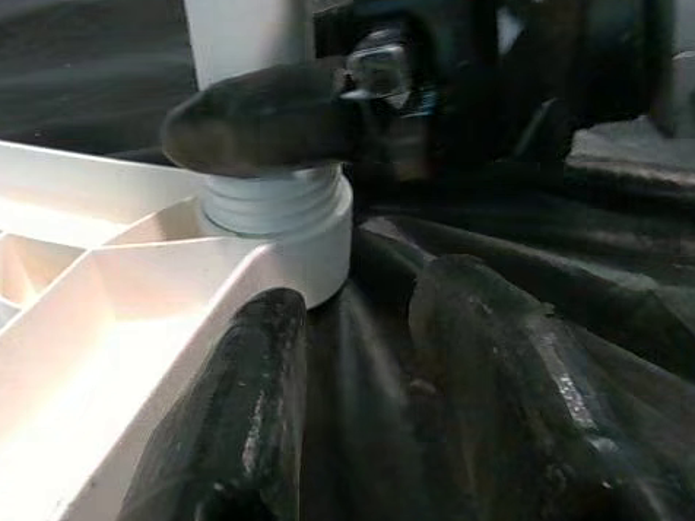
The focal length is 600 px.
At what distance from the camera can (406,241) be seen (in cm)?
20.0

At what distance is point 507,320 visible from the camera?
0.243 ft

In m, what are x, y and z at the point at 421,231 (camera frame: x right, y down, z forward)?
(0.025, -0.010, 0.206)

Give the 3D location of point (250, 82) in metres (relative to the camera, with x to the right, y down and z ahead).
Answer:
(-0.023, -0.041, 0.134)

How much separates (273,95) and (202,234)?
0.060 meters

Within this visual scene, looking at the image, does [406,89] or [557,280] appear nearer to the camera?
[406,89]

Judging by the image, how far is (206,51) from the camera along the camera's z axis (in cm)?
14.3

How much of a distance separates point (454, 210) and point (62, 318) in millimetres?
135

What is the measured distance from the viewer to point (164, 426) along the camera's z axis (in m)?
0.068

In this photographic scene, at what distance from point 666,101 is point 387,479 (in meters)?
0.104

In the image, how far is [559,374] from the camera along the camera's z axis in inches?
2.58

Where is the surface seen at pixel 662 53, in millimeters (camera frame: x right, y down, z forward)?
(65, -43, 124)

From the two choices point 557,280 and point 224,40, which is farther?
point 557,280

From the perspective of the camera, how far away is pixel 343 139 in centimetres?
13.3

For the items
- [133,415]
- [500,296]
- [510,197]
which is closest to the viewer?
[500,296]

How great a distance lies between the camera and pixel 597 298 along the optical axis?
181mm

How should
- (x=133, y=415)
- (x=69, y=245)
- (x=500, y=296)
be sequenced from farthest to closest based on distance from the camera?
(x=69, y=245)
(x=133, y=415)
(x=500, y=296)

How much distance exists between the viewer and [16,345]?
0.437 ft

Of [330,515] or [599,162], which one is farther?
[599,162]

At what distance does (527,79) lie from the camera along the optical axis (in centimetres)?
12.7

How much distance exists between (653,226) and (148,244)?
0.165 m

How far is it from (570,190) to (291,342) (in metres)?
0.170

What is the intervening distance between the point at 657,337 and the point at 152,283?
0.460ft
